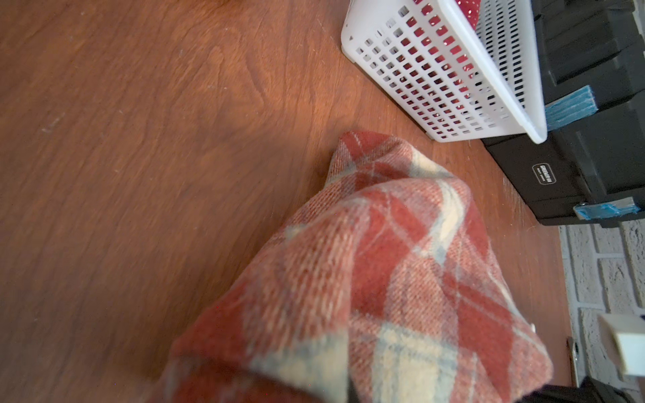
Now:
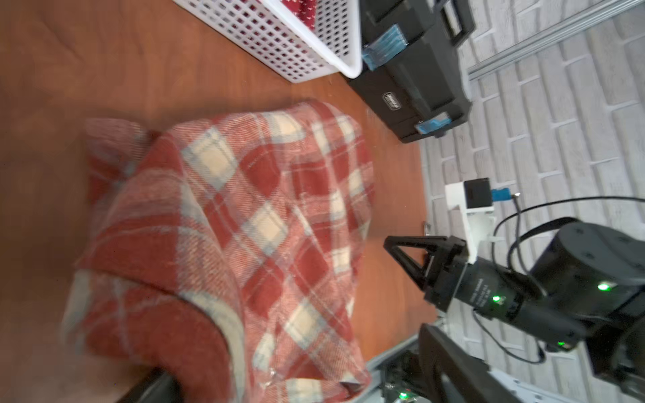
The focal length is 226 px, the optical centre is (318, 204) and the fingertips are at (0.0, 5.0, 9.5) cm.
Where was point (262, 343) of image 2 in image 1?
out of view
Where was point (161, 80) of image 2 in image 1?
[324, 126]
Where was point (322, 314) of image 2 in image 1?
out of view
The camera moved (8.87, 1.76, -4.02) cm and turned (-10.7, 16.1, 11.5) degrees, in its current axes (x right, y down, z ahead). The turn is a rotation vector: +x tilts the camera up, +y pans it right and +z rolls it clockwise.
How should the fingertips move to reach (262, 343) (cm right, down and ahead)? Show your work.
In image 1: out of view, so can't triangulate
Estimated depth ~ 24.4 cm
Right of the camera ~ -6.1 cm
Down from the camera ~ 14.1 cm
From the fingertips = (right, down, depth) - fingertips = (-6.1, 14.1, 24.4) - (0.0, 5.0, 9.5) = (-6.1, 9.1, 14.9) cm
Between the fingers? no
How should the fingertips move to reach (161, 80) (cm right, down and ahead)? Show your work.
In image 1: (324, 126)
Lens distortion: small
Corrected for the turn = (324, 126) rotated by (10.7, -16.1, -11.5) degrees = (234, 77)
Parallax in x = 234 - 161 = 73 px
Pixels from centre = 234 - 318 = -84 px
Depth = (focal length * move right - pixels from centre * move ahead) / parallax = (226 * 8.87 - (-84) * (-4.02)) / 73 = (2004.62 - 337.68) / 73 = 1666.94 / 73 = 22.8 cm
Right of the camera ~ -15.9 cm
Down from the camera ~ -11.8 cm
From the fingertips = (right, down, depth) - fingertips = (-15.9, -11.8, 22.8) - (0.0, 5.0, 9.5) = (-15.9, -16.8, 13.3) cm
Between the fingers? no
